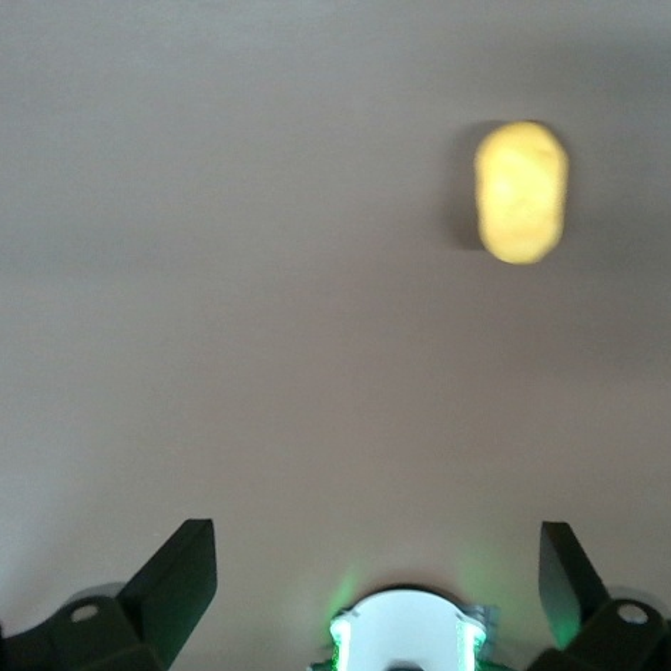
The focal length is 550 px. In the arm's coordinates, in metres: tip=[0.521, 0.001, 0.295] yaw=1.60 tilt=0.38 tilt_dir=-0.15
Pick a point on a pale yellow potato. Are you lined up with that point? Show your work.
Pale yellow potato: at (522, 163)
Where the gripper would land: (425, 261)
Gap right in the image ~ 0.061 m
Gap up in the image ~ 0.080 m
Image right, in the arm's axes = (cos(yaw), sin(yaw)) = (cos(1.60), sin(1.60)) = (-0.029, 1.000)
Image up, in the arm's axes = (-sin(yaw), cos(yaw)) = (-1.000, -0.029)
Move = gap right * image right + gap up * image up = 0.061 * (-0.029, 1.000) + 0.080 * (-1.000, -0.029) = (-0.082, 0.059) m
New position = tip + move = (0.521, 0.001) + (-0.082, 0.059) = (0.439, 0.060) m
Distance to move = sqrt((-0.082)**2 + 0.059**2) = 0.101 m
Lined up (within 0.02 m)? 0.101 >= 0.02, so no
